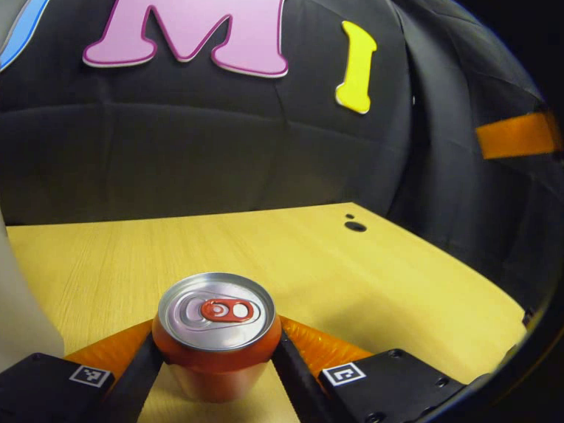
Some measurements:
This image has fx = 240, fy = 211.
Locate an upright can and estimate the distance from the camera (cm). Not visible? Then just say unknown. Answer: (x=217, y=341), 8.7 cm
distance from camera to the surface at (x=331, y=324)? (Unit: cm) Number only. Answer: 27.5
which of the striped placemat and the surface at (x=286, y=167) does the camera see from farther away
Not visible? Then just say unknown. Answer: unknown
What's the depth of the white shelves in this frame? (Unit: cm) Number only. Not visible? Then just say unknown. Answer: unknown
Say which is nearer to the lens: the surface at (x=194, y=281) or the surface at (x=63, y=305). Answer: surface at (x=194, y=281)
